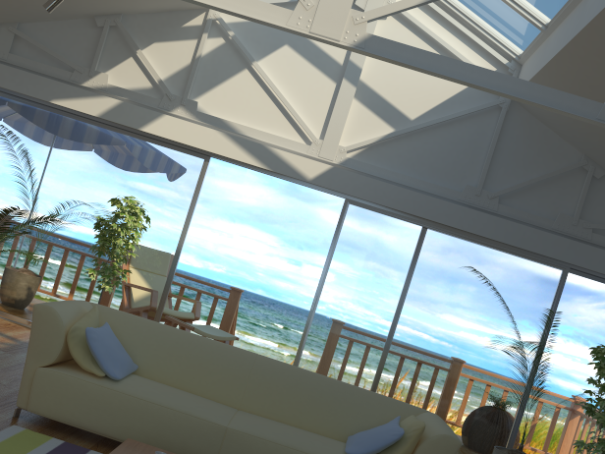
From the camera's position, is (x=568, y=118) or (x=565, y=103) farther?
(x=568, y=118)

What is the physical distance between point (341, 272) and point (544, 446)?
2365 millimetres

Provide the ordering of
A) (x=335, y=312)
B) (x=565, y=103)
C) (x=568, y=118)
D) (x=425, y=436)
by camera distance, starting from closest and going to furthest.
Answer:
1. (x=565, y=103)
2. (x=425, y=436)
3. (x=568, y=118)
4. (x=335, y=312)

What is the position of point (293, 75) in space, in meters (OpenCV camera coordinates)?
(-0.09, -1.36, 7.90)

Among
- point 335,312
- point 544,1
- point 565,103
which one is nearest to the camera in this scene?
point 565,103

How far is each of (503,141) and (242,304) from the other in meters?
7.36

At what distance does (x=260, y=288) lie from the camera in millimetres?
14345

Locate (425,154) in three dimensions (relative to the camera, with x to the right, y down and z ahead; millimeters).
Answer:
(1095, -640, 7828)

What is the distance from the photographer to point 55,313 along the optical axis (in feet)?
15.4

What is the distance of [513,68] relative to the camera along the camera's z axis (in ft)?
25.6

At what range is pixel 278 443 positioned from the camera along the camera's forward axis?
181 inches

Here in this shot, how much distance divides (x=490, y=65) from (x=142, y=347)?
4.27 meters

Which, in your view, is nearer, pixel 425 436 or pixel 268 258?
pixel 425 436

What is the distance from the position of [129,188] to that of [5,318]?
5.40 ft

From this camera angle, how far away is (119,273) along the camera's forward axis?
7.24m

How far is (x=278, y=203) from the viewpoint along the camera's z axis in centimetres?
1440

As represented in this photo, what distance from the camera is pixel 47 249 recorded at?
7896 millimetres

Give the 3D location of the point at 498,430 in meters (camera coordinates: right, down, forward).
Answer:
(1.73, 1.80, 7.64)

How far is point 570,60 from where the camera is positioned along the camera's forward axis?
20.4ft

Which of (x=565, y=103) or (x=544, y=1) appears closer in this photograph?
(x=565, y=103)

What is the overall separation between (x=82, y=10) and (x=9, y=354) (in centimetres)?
318

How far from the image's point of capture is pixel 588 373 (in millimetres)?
7704

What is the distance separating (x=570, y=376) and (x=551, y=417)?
0.39 m
